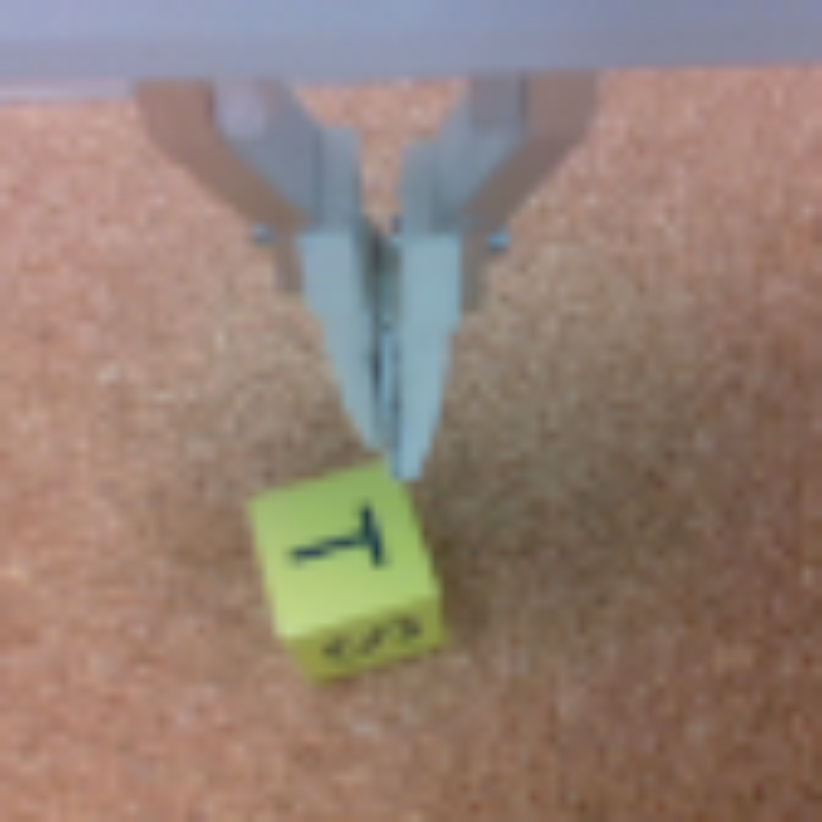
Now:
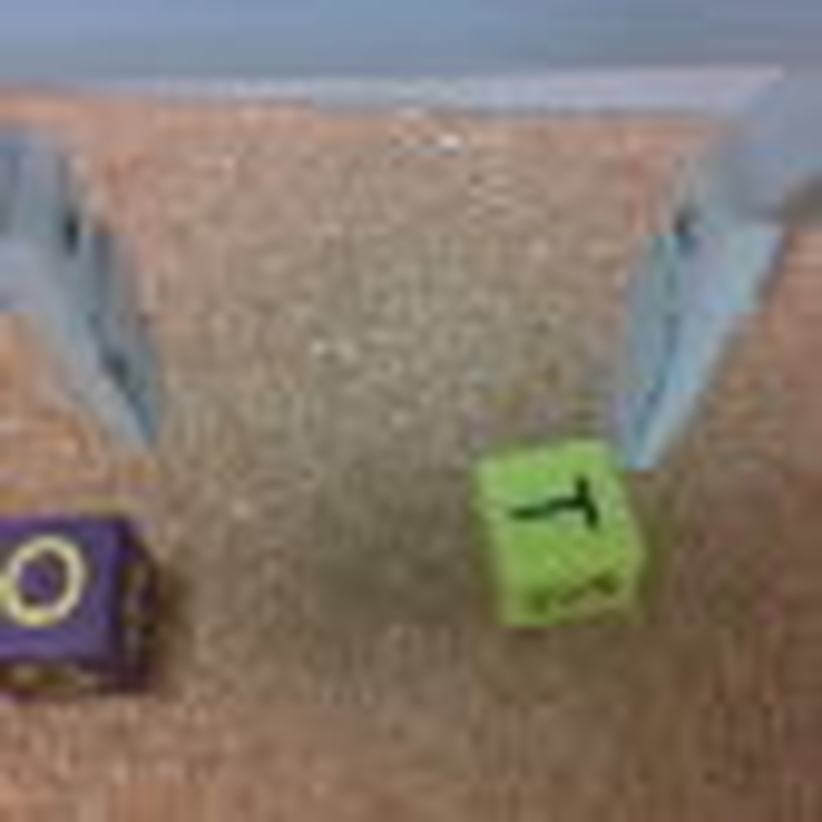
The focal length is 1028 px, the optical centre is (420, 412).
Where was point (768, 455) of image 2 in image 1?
[604, 451]
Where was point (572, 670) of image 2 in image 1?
[386, 721]
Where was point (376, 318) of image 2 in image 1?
[172, 333]
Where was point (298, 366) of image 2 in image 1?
[82, 398]
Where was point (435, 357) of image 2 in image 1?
[237, 373]
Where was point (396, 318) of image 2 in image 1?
[194, 332]
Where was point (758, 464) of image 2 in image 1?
[593, 463]
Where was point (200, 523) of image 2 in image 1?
out of view
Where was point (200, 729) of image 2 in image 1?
out of view
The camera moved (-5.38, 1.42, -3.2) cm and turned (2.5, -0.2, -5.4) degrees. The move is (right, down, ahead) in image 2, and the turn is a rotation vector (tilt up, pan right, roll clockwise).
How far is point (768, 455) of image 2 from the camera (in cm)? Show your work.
In image 1: (604, 451)
Lens distortion: small
With the camera's turn undone = (604, 451) rotated by (-2.5, 0.2, 5.4) degrees = (602, 513)
Parallax in x = 602 − 768 = -166 px
Pixels from centre = 602 − 420 = 182 px
Depth = (focal length × move right − pixels from centre × move ahead) / parallax = (1028 × (-5.38) − 182 × (-3.2)) / (-166) = (-5530.64 − (-582.4)) / (-166) = -4948.24 / (-166) = 29.8 cm
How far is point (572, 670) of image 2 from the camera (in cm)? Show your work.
In image 1: (386, 721)
Lens distortion: small
With the camera's turn undone = (386, 721) rotated by (-2.5, 0.2, 5.4) degrees = (358, 766)
Parallax in x = 358 − 572 = -214 px
Pixels from centre = 358 − 420 = -62 px
Depth = (focal length × move right − pixels from centre × move ahead) / parallax = (1028 × (-5.38) − (-62) × (-3.2)) / (-214) = (-5530.64 − 198.4) / (-214) = -5729.04 / (-214) = 26.8 cm
